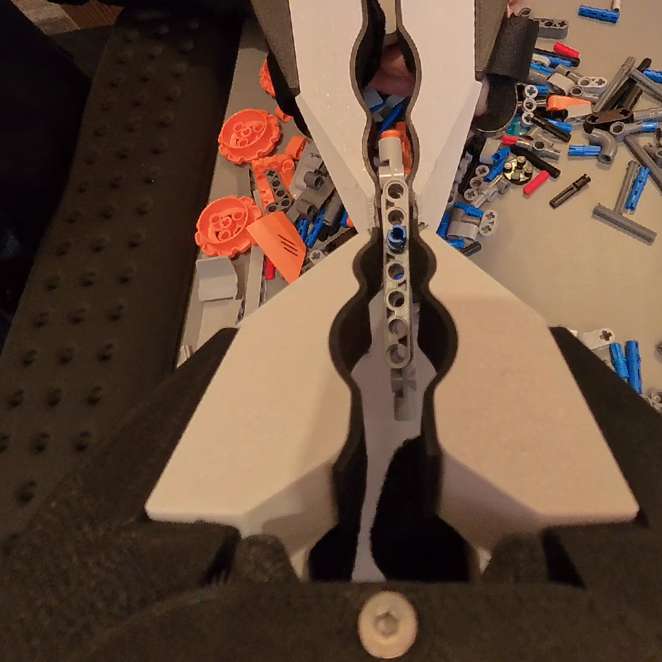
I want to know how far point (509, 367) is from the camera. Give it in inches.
3 inches
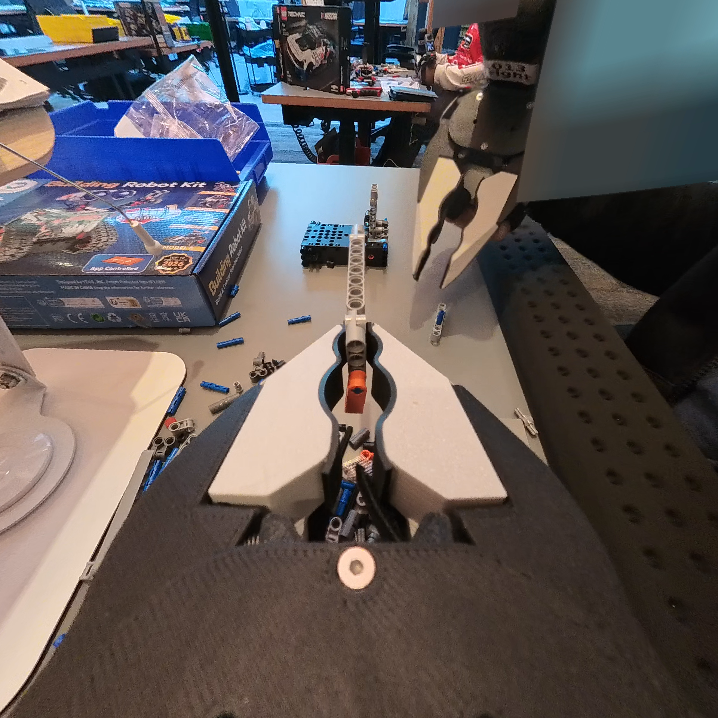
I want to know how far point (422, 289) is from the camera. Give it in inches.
14 inches
